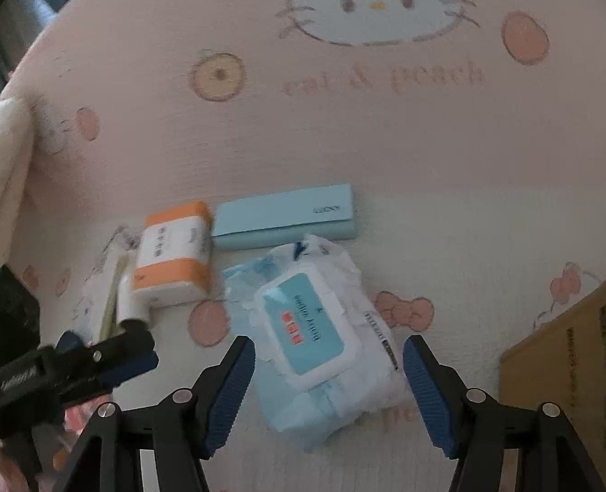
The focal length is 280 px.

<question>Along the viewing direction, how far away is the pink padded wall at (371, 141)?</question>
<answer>289 millimeters.</answer>
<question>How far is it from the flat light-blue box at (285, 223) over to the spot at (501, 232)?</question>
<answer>245 millimeters.</answer>
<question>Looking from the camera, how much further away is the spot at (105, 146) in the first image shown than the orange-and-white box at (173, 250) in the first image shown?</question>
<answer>58 millimeters.</answer>
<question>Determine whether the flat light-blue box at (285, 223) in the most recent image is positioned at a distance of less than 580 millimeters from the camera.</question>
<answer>Yes.</answer>
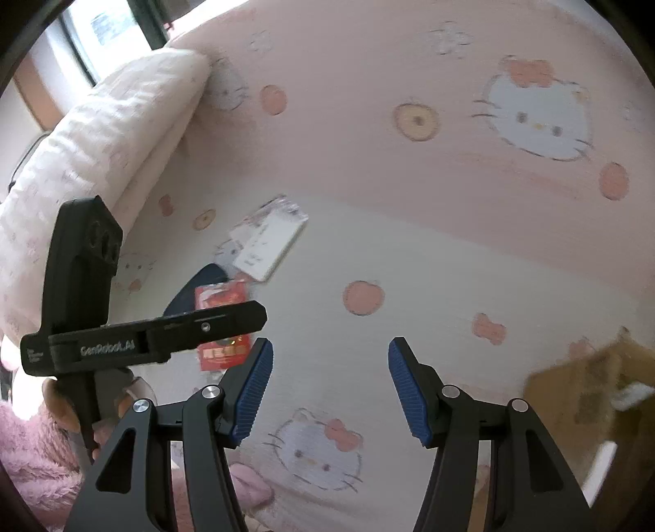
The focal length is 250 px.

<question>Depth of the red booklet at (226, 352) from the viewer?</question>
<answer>335 millimeters.</answer>
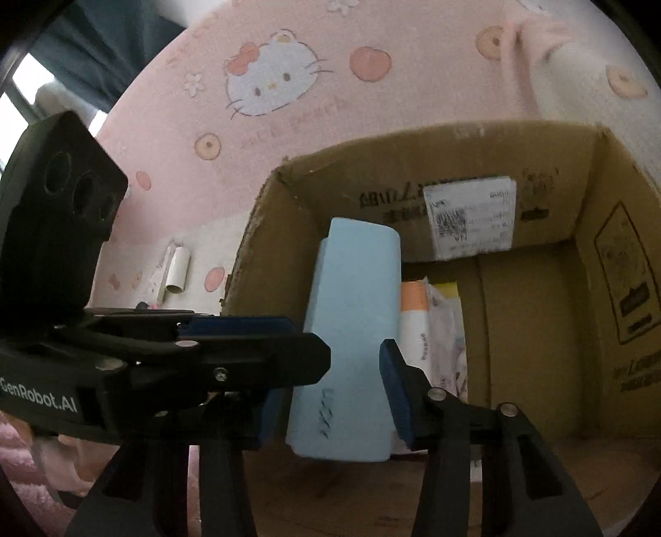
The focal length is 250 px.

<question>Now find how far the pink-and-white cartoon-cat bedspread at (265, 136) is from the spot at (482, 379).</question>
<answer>494 millimeters.</answer>
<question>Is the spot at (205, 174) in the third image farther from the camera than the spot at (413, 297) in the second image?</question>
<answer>Yes.</answer>
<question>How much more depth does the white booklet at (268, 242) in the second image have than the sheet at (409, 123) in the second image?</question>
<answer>110 millimeters.</answer>
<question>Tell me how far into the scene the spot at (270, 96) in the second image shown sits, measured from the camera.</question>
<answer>367 millimeters.</answer>
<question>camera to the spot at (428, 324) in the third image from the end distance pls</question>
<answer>238 millimeters.</answer>
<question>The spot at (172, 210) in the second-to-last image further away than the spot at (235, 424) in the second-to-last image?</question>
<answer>Yes.</answer>
